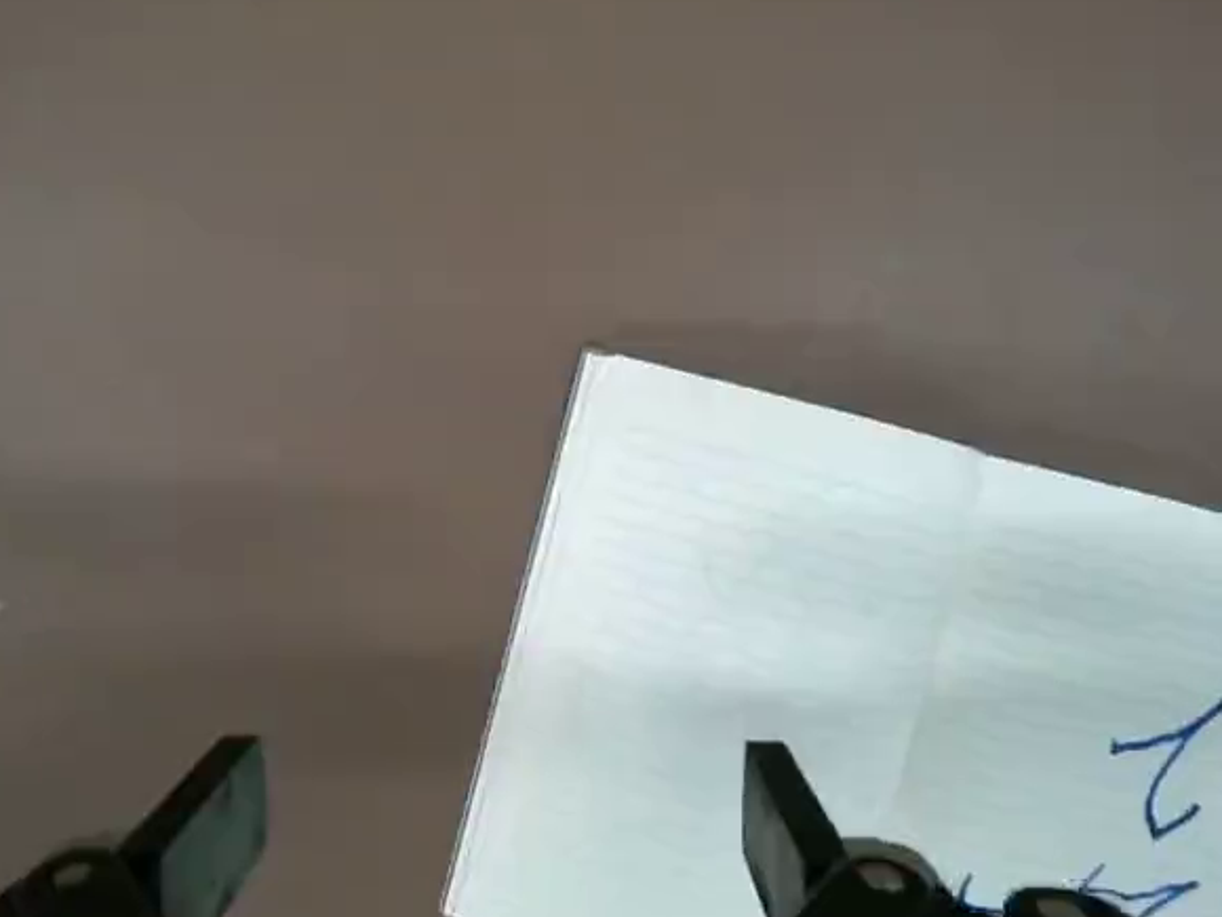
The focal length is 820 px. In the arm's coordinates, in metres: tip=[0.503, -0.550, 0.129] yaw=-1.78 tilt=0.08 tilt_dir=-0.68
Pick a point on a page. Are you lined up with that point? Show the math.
Page: at (746, 563)
Where the gripper would land: (521, 609)
Offset right in the image ≈ 0.077 m
Offset up in the image ≈ 0.016 m
Image right, in the arm's axes = (cos(yaw), sin(yaw)) = (cos(-1.78), sin(-1.78)) = (-0.208, -0.978)
Image up, in the arm's axes = (-sin(yaw), cos(yaw)) = (0.978, -0.208)
Move = offset right × image right + offset up × image up = 0.077 × (-0.208, -0.978) + 0.016 × (0.978, -0.208) = (0.000, -0.079) m
New position = tip + move = (0.503, -0.550) + (0.000, -0.079) = (0.503, -0.629) m
Length of the move = √(0.000² + (-0.079)²) = 0.079 m
Lined up (within 0.02 m)? 0.079 ≥ 0.02, so no
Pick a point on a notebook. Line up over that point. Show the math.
Notebook: at (976, 637)
Where the gripper would land: (521, 609)
Offset right in the image ≈ 0.155 m
Offset up in the image ≈ -0.010 m
Image right, in the arm's axes = (cos(yaw), sin(yaw)) = (cos(-1.78), sin(-1.78)) = (-0.208, -0.978)
Image up, in the arm's axes = (-sin(yaw), cos(yaw)) = (0.978, -0.208)
Move = offset right × image right + offset up × image up = 0.155 × (-0.208, -0.978) + (-0.010) × (0.978, -0.208) = (-0.042, -0.150) m
New position = tip + move = (0.503, -0.550) + (-0.042, -0.150) = (0.461, -0.700) m
Length of the move = √((-0.042)² + (-0.150)²) = 0.156 m
Lined up before the move (within 0.02 m)? 0.156 ≥ 0.02, so no
